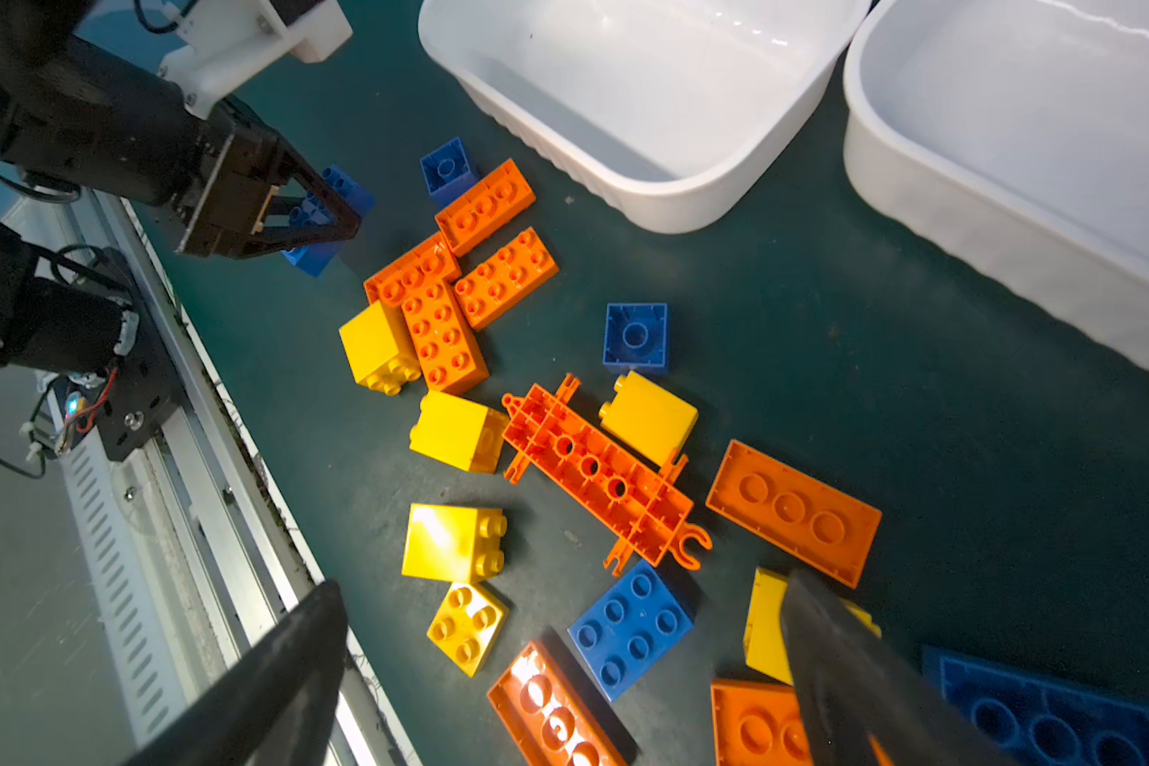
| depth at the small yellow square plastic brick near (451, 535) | 23.9 cm |
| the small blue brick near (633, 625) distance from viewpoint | 21.3 cm |
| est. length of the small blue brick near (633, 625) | 4.8 cm |
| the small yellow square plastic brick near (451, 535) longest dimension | 4.7 cm |
